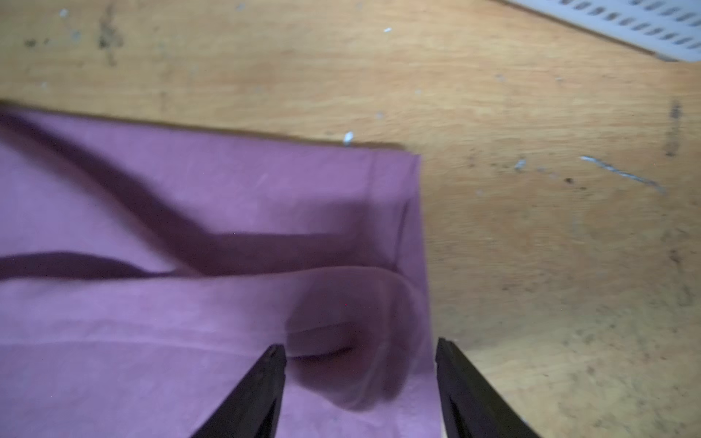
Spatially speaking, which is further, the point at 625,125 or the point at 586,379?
the point at 625,125

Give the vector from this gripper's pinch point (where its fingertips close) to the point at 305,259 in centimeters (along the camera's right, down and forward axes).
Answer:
(-2.6, -3.0, 3.6)

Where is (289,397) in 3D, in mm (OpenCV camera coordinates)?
(-31, 83, 121)

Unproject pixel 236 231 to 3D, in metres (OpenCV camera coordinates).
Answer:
(-0.060, 0.007, 0.128)

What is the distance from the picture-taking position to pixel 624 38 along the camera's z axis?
16.9cm

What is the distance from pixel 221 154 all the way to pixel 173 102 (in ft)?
0.128

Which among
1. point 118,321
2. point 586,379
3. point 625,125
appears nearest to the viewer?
point 118,321

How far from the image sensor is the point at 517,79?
0.542 feet

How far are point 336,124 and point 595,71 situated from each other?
19.1cm

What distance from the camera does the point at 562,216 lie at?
0.156 m

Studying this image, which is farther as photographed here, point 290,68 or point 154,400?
point 290,68

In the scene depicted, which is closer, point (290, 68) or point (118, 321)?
point (118, 321)

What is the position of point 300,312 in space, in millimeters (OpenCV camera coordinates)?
(-26, 44, 121)

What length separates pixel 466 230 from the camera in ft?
0.481

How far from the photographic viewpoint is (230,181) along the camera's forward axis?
0.426ft

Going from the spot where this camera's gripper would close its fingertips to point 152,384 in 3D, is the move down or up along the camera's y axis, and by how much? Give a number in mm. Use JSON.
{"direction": "down", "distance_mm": 22}

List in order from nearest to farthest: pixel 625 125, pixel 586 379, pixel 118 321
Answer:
pixel 118 321, pixel 586 379, pixel 625 125

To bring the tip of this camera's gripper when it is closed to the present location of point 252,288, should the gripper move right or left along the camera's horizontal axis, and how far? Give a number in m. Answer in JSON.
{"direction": "left", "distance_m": 0.048}

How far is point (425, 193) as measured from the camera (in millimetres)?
146

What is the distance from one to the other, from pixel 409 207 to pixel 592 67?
171mm

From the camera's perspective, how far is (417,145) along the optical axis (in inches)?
5.89

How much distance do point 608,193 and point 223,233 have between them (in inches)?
9.47

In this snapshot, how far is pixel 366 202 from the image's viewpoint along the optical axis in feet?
0.454

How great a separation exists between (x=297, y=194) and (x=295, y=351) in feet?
0.246

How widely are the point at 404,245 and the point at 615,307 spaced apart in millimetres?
141

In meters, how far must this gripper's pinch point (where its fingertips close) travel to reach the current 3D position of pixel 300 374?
0.043

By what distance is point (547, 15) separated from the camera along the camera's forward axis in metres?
0.175
